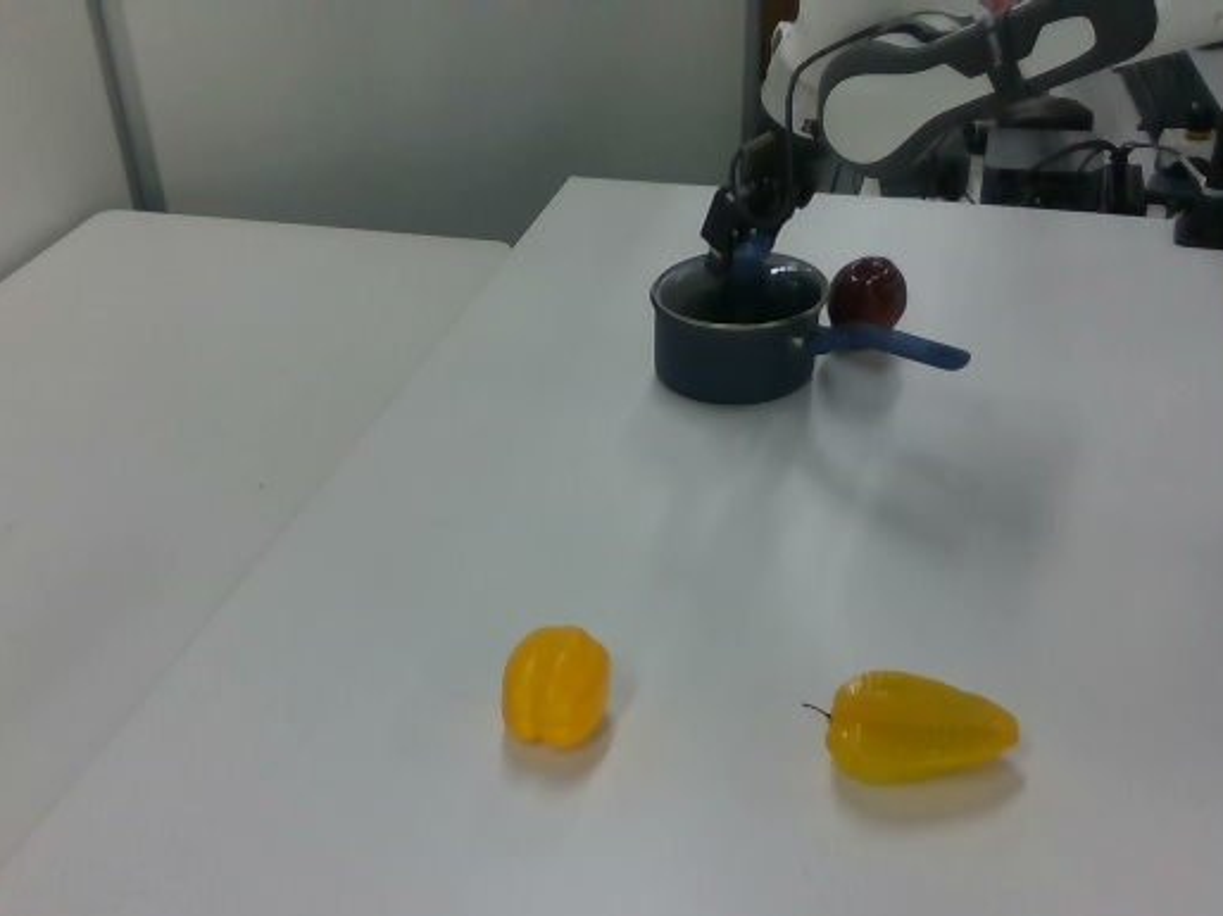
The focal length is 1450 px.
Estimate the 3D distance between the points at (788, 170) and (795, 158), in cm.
1.4
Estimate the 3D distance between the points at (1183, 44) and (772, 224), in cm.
47.2
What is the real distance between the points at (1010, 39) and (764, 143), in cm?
29.3
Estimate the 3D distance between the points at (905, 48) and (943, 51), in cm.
4.4
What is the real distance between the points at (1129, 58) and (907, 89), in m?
0.150
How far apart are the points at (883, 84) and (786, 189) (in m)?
0.267
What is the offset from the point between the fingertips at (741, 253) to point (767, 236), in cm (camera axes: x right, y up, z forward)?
2.8, 1.9, 1.2
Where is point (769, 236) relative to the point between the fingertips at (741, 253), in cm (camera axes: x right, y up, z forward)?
3.0, 1.8, 1.0
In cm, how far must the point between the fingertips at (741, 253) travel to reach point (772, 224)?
4.1
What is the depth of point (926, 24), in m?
1.112
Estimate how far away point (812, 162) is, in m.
1.273
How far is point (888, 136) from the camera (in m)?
1.085
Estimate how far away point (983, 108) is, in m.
1.043
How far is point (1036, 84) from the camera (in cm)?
101.4
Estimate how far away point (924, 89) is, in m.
1.056
